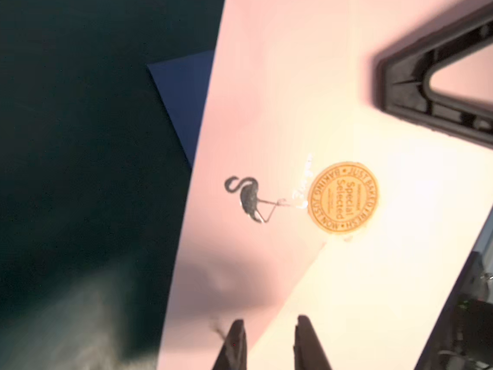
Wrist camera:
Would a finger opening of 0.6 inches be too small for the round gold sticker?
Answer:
Yes.
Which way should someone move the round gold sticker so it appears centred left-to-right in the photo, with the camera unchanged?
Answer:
Left.
